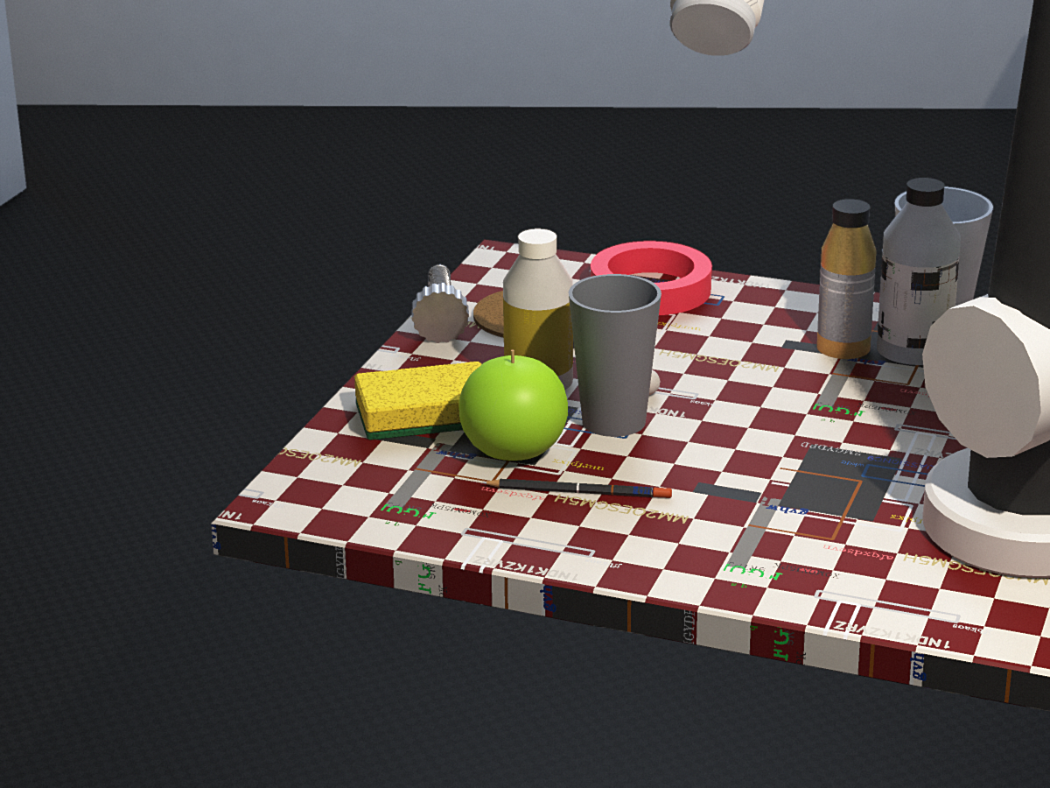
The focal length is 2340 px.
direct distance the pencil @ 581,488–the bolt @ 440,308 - 0.3 meters
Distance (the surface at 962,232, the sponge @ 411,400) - 0.5 meters
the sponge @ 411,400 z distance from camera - 1.8 meters
